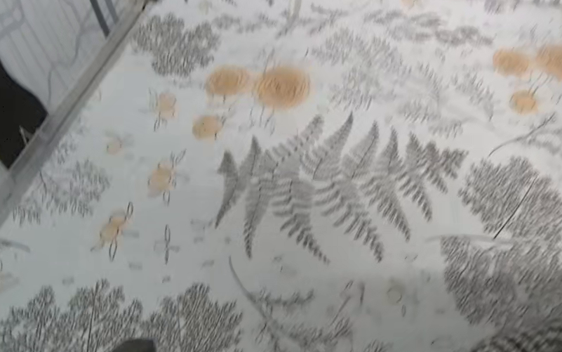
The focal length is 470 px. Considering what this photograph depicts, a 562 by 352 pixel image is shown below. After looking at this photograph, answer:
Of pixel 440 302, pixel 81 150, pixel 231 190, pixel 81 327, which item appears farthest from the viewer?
pixel 81 150

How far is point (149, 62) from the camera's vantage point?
37.8 cm

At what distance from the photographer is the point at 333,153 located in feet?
1.017

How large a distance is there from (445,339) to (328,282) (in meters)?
0.066

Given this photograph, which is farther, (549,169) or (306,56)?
(306,56)

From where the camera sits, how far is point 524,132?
0.978 ft

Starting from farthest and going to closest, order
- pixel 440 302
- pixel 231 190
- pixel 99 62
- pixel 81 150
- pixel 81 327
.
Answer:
pixel 99 62 → pixel 81 150 → pixel 231 190 → pixel 81 327 → pixel 440 302

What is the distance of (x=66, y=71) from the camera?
434 mm

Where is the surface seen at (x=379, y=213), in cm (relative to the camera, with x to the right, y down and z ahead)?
(6.0, 2.0, 28.3)

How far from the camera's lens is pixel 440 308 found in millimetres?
250

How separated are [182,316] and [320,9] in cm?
24.3

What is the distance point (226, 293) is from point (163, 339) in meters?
0.033

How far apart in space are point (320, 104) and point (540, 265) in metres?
0.170

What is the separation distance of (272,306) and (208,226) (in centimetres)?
5.9

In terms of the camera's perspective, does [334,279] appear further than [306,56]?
No

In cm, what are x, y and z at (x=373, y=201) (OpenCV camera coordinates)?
(5.8, 1.3, 28.8)

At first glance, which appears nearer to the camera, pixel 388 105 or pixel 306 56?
pixel 388 105

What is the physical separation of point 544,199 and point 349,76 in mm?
156

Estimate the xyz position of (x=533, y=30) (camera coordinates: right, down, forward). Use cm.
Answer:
(20.9, -11.1, 35.0)

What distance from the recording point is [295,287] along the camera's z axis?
268 mm

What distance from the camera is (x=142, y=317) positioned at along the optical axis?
0.272 metres

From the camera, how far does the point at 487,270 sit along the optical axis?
25.6 centimetres

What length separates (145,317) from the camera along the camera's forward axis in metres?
0.273
